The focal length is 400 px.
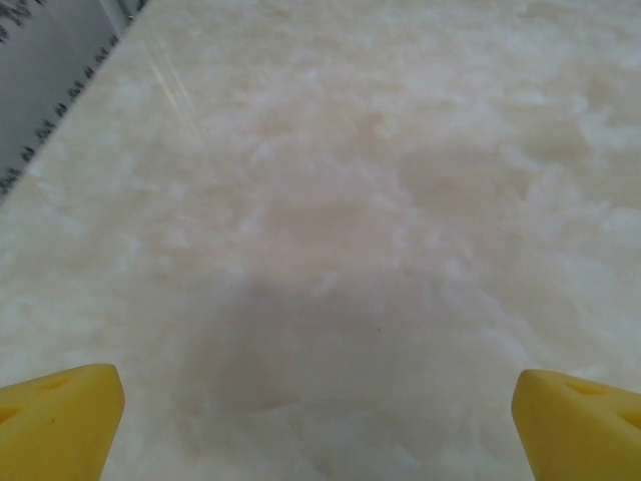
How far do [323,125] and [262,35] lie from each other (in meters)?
0.134

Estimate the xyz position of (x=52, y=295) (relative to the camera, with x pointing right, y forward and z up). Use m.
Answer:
(-0.146, 0.218, -0.029)

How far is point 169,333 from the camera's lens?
196 millimetres

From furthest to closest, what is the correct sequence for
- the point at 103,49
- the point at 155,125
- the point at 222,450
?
the point at 103,49, the point at 155,125, the point at 222,450

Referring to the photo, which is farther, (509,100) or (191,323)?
(509,100)

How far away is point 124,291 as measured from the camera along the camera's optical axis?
213 millimetres

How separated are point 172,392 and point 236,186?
12.3cm

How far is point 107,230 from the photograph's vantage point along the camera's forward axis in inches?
9.38

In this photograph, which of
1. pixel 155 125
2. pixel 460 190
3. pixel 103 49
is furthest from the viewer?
pixel 103 49

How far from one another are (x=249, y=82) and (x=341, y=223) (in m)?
0.155

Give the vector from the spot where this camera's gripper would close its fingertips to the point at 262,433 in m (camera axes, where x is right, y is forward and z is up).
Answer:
(-0.022, 0.071, -0.045)

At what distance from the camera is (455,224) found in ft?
0.684

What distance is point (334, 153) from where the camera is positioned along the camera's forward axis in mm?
249

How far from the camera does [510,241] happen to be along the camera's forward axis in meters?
0.199

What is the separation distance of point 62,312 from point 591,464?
0.764ft

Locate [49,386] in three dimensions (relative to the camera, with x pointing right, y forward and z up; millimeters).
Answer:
(-53, 78, -29)

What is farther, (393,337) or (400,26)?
(400,26)

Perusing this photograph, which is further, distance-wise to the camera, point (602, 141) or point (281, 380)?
point (602, 141)

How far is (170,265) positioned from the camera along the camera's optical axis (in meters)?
0.218

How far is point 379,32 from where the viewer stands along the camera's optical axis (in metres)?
0.317

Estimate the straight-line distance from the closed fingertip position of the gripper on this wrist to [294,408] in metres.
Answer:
0.084

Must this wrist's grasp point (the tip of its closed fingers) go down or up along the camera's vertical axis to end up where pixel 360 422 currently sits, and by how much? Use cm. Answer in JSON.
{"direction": "down", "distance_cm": 4.0}

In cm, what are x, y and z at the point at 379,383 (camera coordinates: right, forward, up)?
(2.8, 17.0, -6.0)

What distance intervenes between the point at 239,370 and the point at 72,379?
0.344ft

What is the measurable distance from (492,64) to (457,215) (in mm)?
139

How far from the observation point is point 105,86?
0.327 meters

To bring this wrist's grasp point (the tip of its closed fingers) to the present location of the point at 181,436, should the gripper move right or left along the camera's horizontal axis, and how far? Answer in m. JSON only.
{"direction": "left", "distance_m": 0.058}
